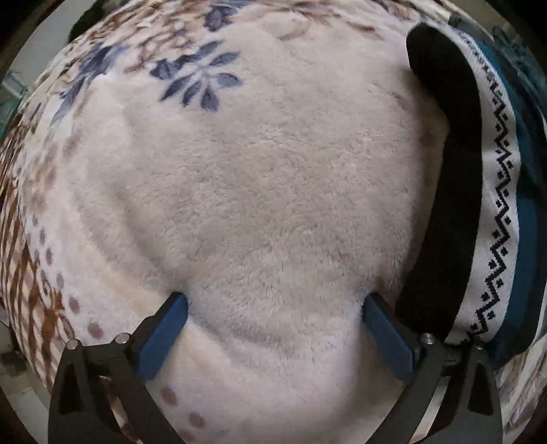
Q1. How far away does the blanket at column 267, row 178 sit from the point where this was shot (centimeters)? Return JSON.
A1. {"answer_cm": 9.8}

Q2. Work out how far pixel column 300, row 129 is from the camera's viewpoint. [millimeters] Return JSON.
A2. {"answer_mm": 100}

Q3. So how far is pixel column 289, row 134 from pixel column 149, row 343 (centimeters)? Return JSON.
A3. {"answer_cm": 11.8}

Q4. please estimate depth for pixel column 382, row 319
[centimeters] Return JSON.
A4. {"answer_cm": 8.5}

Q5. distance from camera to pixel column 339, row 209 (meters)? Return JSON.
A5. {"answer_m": 0.098}

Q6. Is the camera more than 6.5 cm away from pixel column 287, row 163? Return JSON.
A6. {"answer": true}

